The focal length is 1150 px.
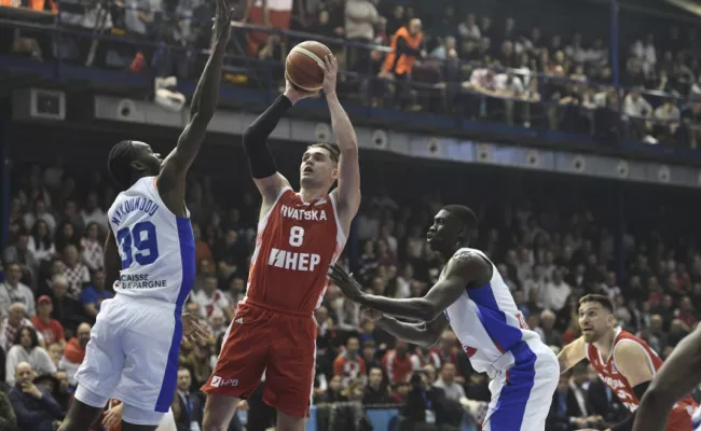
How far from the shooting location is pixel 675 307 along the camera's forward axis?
74.0 feet

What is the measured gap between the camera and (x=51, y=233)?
15.6 meters

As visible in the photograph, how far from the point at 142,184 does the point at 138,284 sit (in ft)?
1.71

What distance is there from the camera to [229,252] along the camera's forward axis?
56.4 ft

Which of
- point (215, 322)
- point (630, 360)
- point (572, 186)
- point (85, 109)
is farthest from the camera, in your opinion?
point (572, 186)

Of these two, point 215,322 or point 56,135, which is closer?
point 215,322

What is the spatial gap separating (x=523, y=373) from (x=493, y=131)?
1473cm

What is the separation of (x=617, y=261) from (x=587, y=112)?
12.5 ft

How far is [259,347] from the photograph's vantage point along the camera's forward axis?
6.35 metres

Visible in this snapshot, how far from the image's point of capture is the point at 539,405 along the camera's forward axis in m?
6.51

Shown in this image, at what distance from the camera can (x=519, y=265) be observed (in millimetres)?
20750

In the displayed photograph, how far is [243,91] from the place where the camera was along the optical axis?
18.0 meters

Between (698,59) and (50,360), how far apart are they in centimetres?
1954

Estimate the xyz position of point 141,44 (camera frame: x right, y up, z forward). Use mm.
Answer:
(-2909, 2383, 16094)

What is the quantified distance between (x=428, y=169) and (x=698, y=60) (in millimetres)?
7749

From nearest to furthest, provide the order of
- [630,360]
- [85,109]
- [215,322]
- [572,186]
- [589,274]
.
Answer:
[630,360]
[215,322]
[85,109]
[589,274]
[572,186]

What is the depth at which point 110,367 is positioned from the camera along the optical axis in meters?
5.86

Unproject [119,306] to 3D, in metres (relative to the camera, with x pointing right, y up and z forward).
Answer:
(-1.18, -0.47, 5.91)

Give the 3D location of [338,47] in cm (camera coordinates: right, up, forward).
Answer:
(-20, 271, 1869)

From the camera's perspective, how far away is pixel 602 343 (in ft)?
26.8

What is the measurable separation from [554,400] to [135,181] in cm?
1068

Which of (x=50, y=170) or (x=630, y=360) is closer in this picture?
(x=630, y=360)

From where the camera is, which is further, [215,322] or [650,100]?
[650,100]
